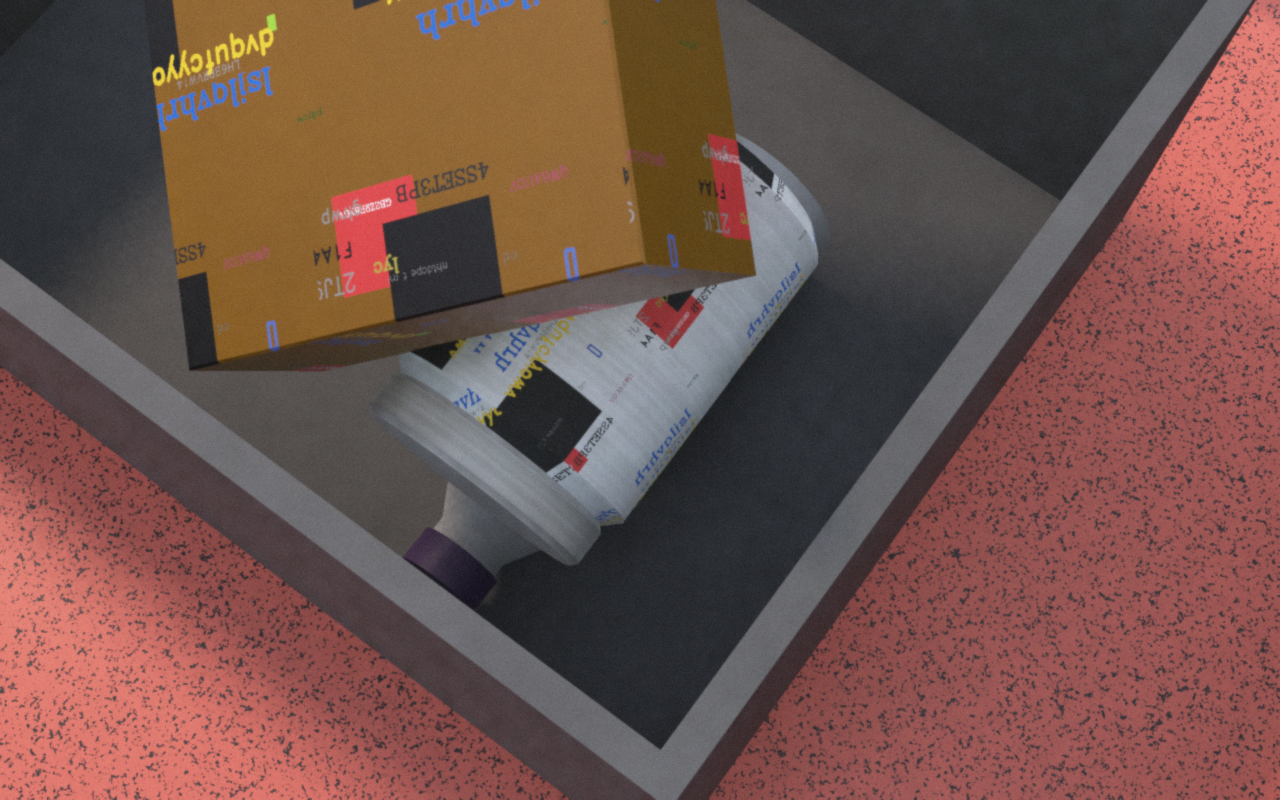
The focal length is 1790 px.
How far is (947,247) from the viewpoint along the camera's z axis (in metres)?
0.678

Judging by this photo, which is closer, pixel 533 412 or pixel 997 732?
pixel 533 412

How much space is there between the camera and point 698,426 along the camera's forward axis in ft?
2.145

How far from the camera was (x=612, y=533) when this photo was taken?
0.640 meters

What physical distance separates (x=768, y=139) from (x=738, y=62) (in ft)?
0.116

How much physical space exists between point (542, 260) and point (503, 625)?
0.760 feet

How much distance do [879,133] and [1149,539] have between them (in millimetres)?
184

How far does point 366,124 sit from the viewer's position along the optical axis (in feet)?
1.497

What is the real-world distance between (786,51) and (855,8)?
0.150ft

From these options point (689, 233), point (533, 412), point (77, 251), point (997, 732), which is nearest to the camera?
point (689, 233)

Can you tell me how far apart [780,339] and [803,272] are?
0.421 feet

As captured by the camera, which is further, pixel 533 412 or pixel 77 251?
pixel 77 251

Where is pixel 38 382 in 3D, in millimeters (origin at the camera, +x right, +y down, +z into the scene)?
(-206, -6, 614)

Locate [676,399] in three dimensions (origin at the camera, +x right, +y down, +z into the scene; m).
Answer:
(0.010, 0.000, 0.516)

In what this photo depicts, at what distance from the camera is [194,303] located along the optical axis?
0.489 meters

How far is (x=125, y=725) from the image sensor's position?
2.035 feet

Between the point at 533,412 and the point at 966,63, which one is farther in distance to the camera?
the point at 966,63

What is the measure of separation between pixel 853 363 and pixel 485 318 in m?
0.227

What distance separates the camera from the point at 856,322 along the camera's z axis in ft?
2.190

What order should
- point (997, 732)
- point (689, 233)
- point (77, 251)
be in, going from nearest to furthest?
point (689, 233)
point (997, 732)
point (77, 251)

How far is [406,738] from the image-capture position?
0.619 m

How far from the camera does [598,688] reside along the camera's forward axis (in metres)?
0.622

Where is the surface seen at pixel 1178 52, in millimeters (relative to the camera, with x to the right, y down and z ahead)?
(155, -100, 516)
